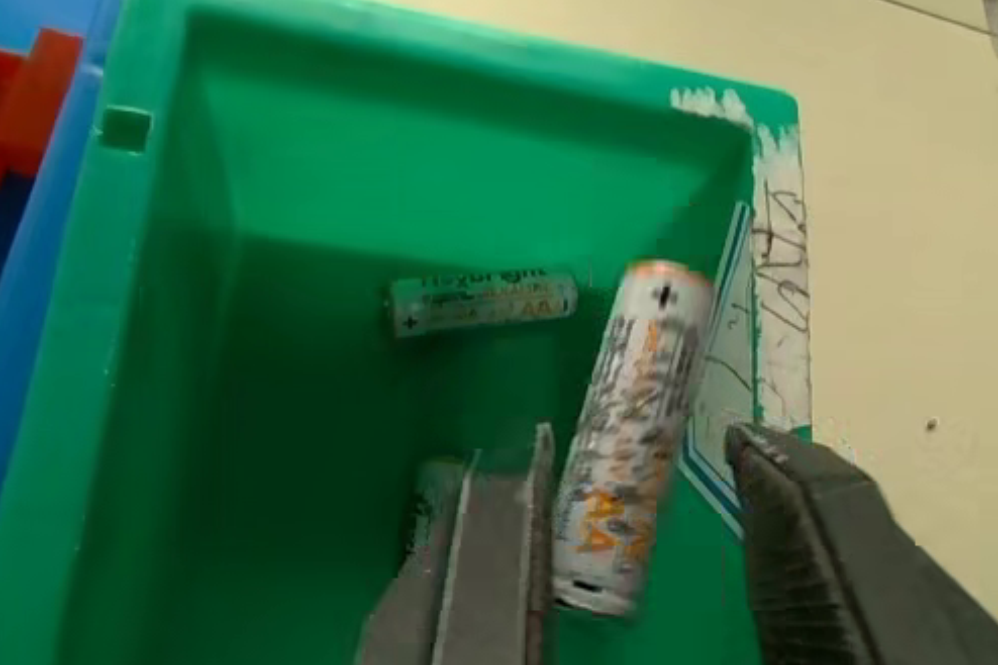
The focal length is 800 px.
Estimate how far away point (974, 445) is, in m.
0.247
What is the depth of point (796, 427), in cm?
14.6
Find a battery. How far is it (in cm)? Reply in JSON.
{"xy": [619, 469], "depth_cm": 14.0}
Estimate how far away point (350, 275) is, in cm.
20.1
